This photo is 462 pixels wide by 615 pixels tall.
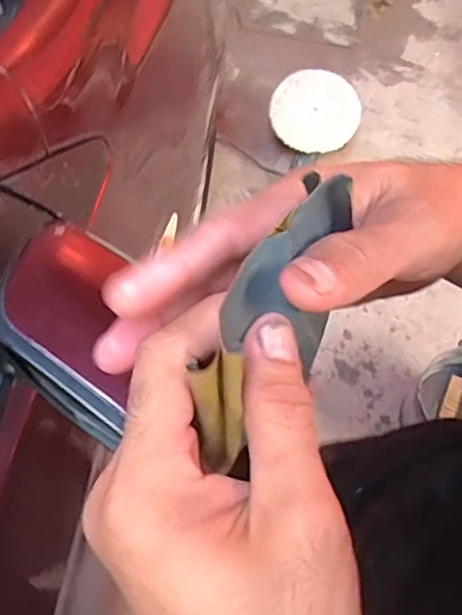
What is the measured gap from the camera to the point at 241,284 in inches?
8.05

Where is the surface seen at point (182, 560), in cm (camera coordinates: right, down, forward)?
(-1.4, 7.1, 17.7)

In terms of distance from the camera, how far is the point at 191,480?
0.184 m

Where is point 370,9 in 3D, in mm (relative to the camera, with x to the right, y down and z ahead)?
(497, -1061, 1978)

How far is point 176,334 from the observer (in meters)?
0.197

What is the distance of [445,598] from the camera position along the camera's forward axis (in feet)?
1.122

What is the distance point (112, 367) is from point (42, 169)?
31.4 cm

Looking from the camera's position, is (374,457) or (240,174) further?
(240,174)

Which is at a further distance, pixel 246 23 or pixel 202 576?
pixel 246 23

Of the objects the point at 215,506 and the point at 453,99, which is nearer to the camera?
the point at 215,506

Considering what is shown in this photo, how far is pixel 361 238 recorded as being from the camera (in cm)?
21.7

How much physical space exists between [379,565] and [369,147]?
1.613 m

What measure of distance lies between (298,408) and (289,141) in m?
1.506

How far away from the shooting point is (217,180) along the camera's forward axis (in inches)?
65.91

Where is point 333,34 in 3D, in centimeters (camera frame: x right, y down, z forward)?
(35.0, -93.6, 191.4)

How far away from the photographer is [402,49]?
1.910 meters

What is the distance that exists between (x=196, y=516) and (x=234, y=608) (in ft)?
0.087

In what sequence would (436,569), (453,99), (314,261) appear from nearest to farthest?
(314,261), (436,569), (453,99)

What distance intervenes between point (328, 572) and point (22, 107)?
41.4cm

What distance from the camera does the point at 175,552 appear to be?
0.177 meters

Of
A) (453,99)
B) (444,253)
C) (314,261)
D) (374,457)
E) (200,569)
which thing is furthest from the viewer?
(453,99)

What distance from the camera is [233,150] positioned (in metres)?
1.697

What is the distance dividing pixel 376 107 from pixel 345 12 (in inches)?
17.59
